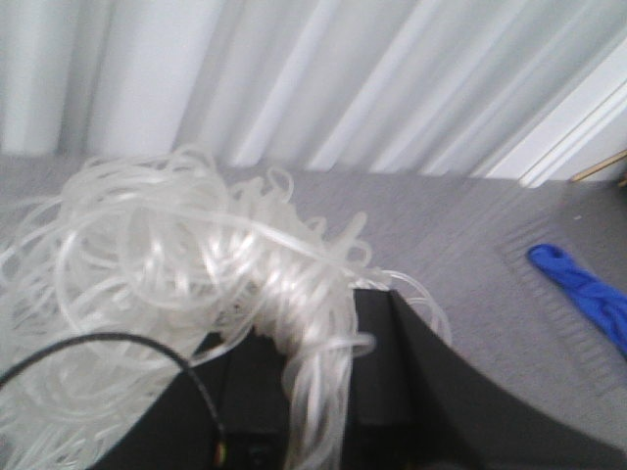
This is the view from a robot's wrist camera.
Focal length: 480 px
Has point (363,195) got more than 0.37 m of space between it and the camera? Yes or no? yes
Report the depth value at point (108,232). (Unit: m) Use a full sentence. The distance between the lens and point (108,232) is 0.180 m.
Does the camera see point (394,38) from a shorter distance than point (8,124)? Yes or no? no
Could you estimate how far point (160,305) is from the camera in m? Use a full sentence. Point (160,305) has a depth from the camera of 0.120 m.
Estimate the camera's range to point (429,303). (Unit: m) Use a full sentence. The camera sees point (429,303) at a depth of 0.677 m.
